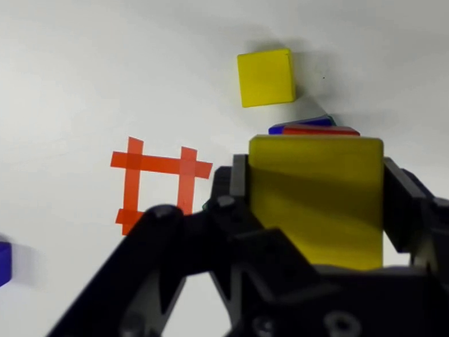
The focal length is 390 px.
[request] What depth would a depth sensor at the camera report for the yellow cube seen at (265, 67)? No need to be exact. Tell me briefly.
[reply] 36 centimetres from the camera.
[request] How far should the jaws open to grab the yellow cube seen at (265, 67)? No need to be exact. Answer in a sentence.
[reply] I'd put it at 5 centimetres.
